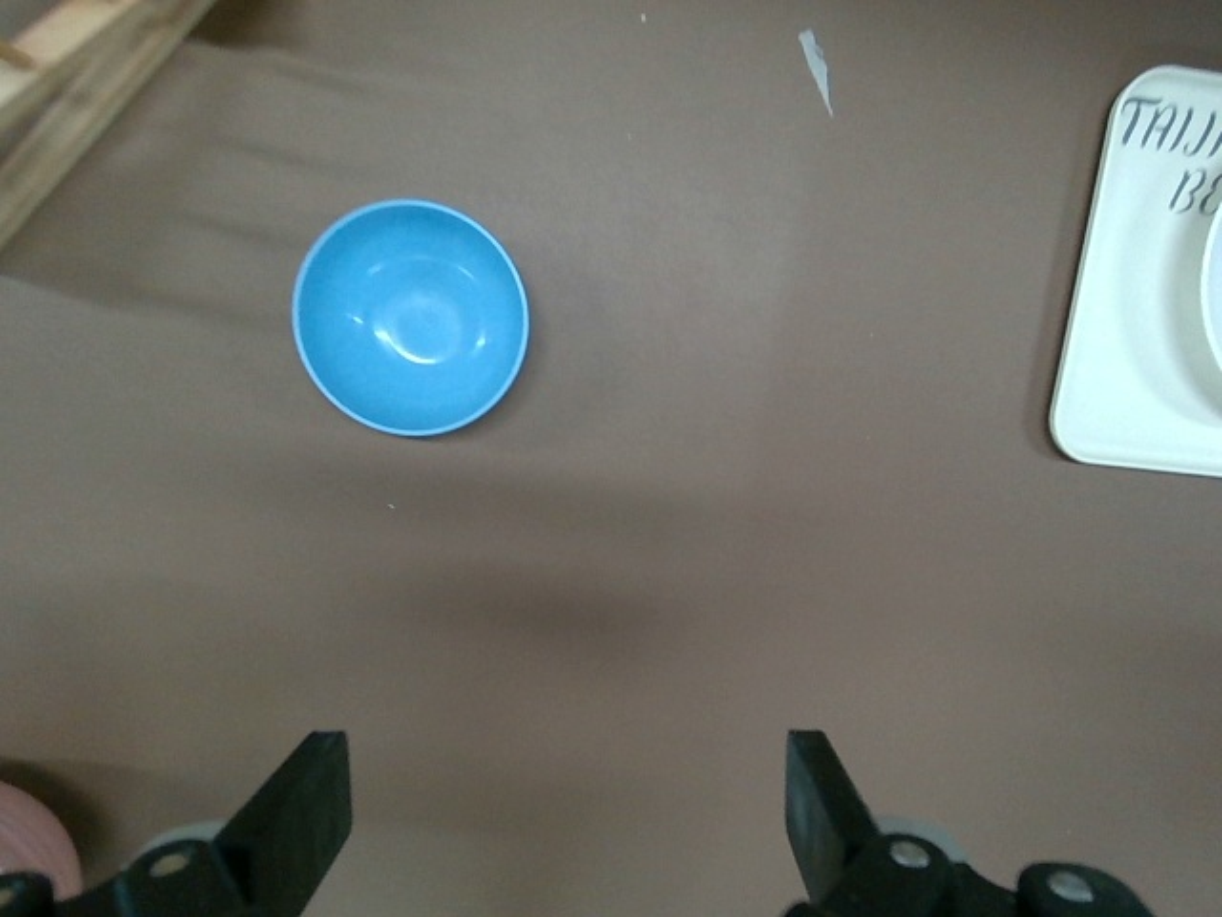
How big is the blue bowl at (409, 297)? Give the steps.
True size ≈ 13.6 cm
Edge pixels: (293, 318), (527, 318)
Apparent size = 527 − 293 = 234 px
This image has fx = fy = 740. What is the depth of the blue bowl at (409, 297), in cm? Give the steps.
Distance from the camera = focal length × true size / apparent size = 740 × 13.6 / 234 = 43.0 cm
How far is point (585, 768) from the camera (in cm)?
53.0
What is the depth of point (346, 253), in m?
0.433
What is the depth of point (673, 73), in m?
0.461
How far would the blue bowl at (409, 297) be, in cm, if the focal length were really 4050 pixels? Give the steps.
Distance from the camera = focal length × true size / apparent size = 4050 × 13.6 / 234 = 235.4 cm
